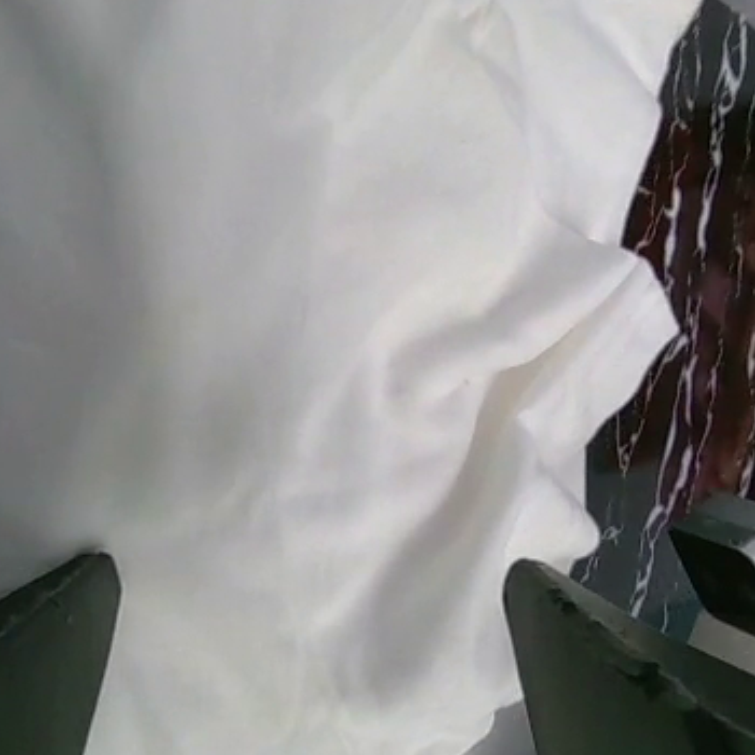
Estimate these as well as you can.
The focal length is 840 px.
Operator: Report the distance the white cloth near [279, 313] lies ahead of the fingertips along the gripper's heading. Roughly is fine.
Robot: ~5 centimetres
